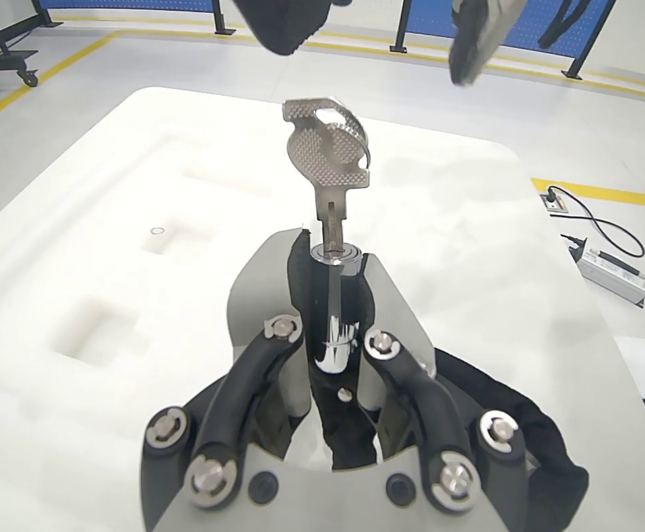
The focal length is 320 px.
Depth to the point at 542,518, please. 0.173m
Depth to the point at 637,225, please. 1.297m
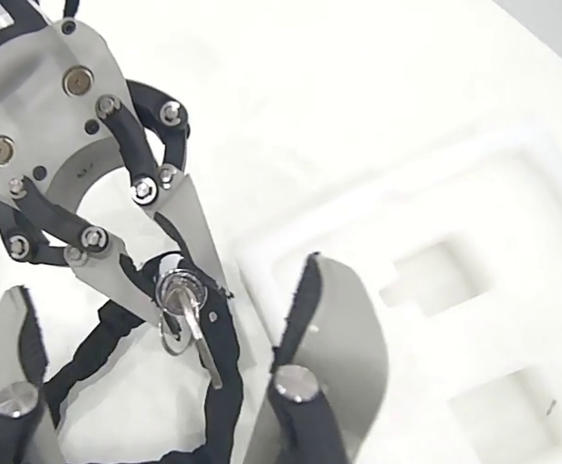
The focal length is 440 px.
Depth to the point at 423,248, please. 0.301m
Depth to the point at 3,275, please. 0.341m
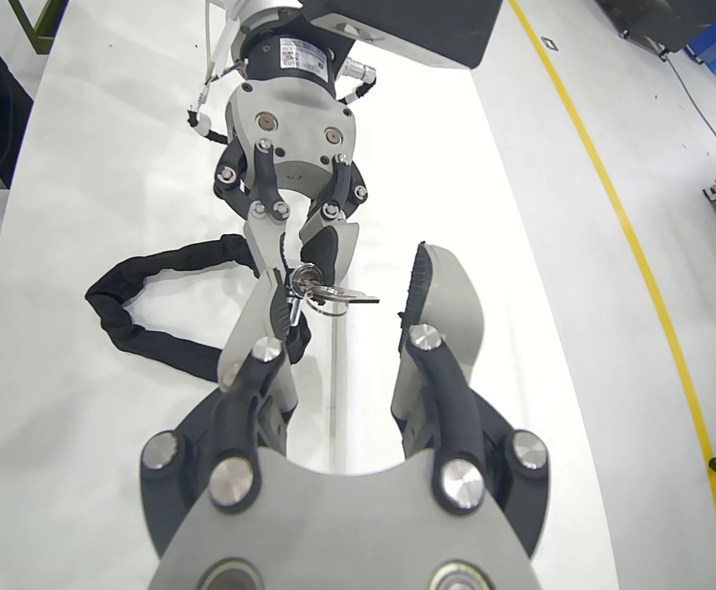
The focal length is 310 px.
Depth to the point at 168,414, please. 0.268m
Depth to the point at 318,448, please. 0.294m
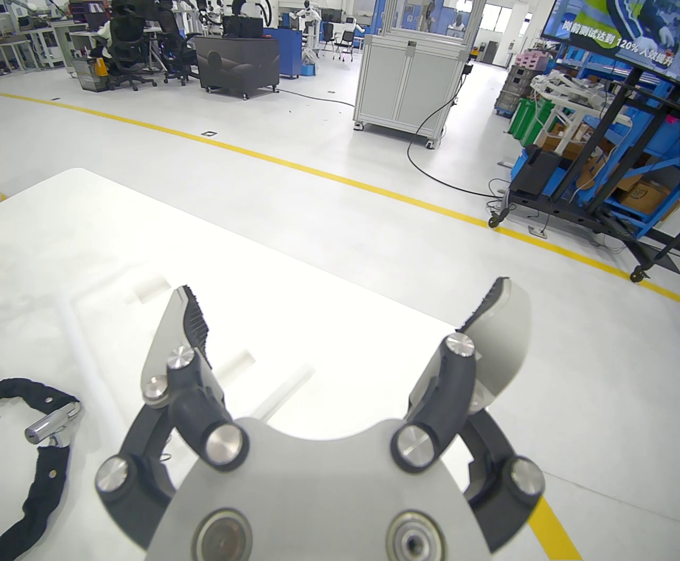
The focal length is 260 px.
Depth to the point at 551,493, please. 0.704m
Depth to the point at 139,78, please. 3.595m
